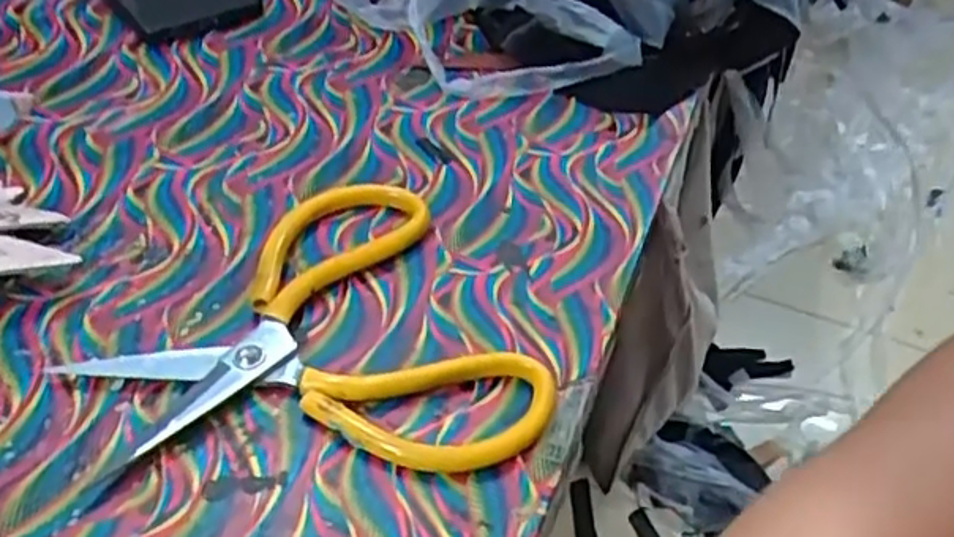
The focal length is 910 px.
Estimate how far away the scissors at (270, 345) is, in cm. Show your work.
Edge pixels: (48, 371), (553, 374)
Real span parallel to the image plane ≈ 21.4 cm
Apparent span = √((553 − 48)² + (374 − 371)²) = 505 px
Depth = focal length × real span / apparent span = 910 × 21.4 / 505 = 38.6 cm
